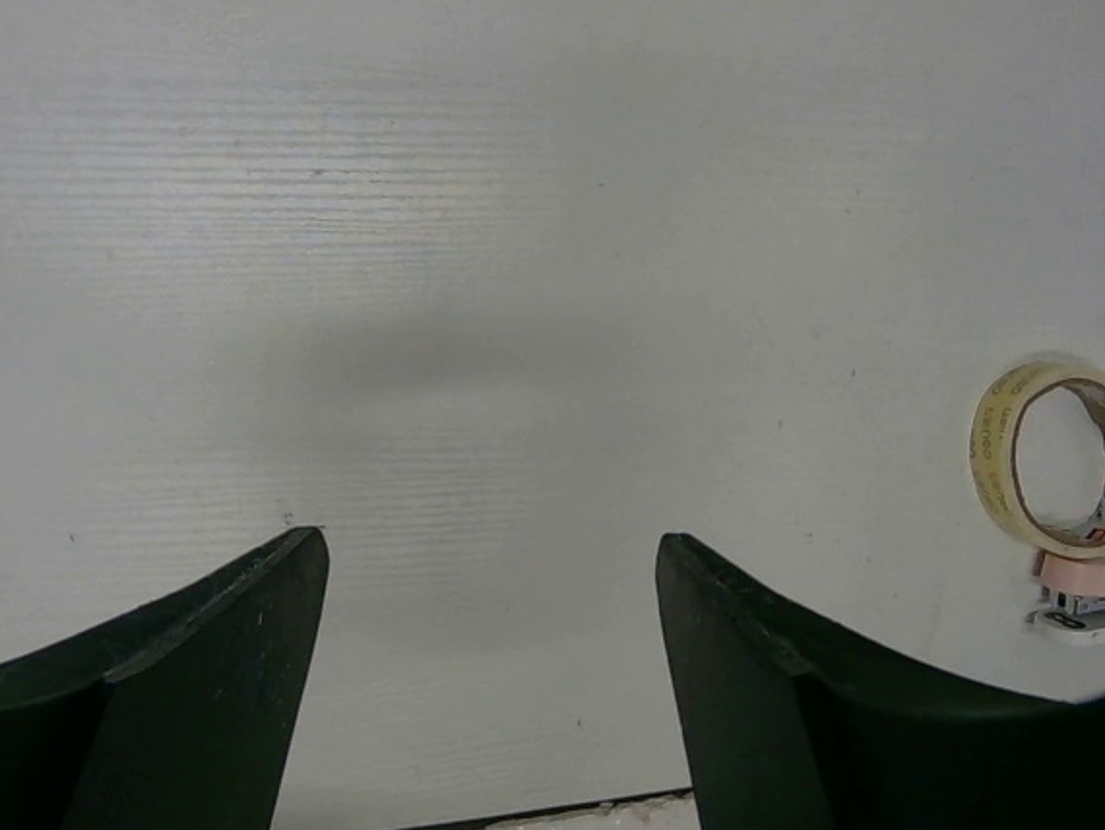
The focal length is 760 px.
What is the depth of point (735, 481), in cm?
32.0
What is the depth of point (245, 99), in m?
0.249
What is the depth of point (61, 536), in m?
0.267
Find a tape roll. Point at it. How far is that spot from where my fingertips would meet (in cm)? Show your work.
Where the fingertips would meet: at (490, 544), depth ≈ 14.9 cm
Tape roll: at (1012, 396), depth ≈ 33.1 cm
Ahead = object depth − fingertip depth = 33.1 − 14.9 = 18.2 cm
Right of the fingertips ≈ 22.4 cm
Down from the fingertips ≈ -4.4 cm
Straight-line distance = √(ahead² + right² + down²) = √(18.2² + 22.4² + (-4.4)²) = 29.2 cm
